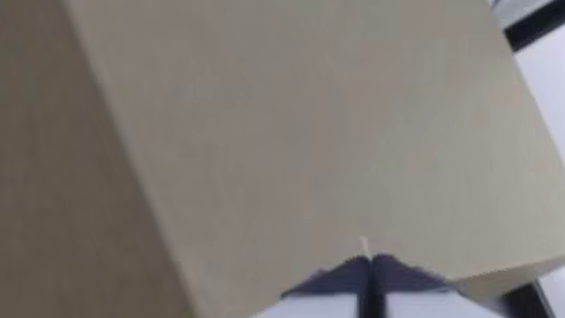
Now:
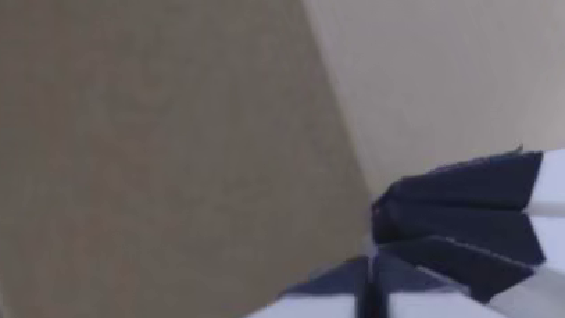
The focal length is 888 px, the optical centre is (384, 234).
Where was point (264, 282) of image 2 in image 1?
[70, 308]
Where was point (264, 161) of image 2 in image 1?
[62, 197]
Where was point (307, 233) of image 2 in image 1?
[103, 260]
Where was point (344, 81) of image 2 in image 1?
[128, 118]
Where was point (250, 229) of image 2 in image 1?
[55, 260]
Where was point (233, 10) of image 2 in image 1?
[25, 59]
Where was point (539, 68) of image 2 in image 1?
[363, 89]
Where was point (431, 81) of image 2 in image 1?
[230, 111]
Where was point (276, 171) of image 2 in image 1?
[73, 205]
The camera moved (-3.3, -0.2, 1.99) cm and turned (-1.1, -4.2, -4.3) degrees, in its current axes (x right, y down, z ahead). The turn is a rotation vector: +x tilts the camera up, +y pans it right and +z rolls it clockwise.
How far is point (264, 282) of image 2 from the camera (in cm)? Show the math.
Match in image 1: (70, 308)
Lens distortion: small
With the camera's turn undone = (70, 308) rotated by (1.1, 4.2, 4.3) degrees = (138, 269)
Disparity in x = 138 - 264 = -126 px
Pixels from centre = 138 - 384 = -246 px
Depth = (focal length * move right - pixels from centre * move ahead) / disparity = (888 * (-3.3) - (-246) * 1.99) / (-126) = (-2930.4 - (-489.54)) / (-126) = -2440.86 / (-126) = 19.4 cm
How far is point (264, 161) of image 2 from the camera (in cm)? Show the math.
Match in image 1: (62, 197)
Lens distortion: small
With the camera's turn undone = (62, 197) rotated by (1.1, 4.2, 4.3) degrees = (138, 160)
Disparity in x = 138 - 264 = -126 px
Pixels from centre = 138 - 384 = -246 px
Depth = (focal length * move right - pixels from centre * move ahead) / disparity = (888 * (-3.3) - (-246) * 1.99) / (-126) = (-2930.4 - (-489.54)) / (-126) = -2440.86 / (-126) = 19.4 cm
